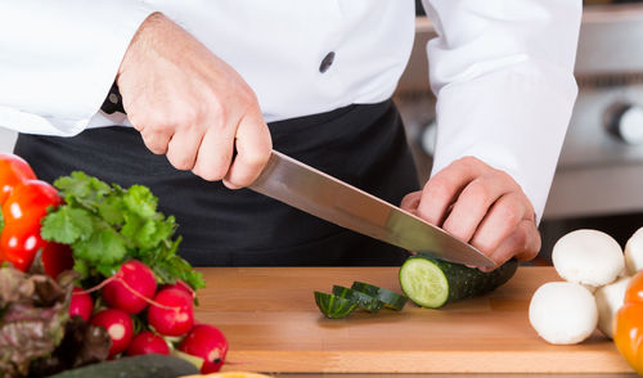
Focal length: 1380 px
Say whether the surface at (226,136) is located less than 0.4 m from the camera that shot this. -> no
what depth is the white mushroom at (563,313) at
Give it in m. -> 1.046
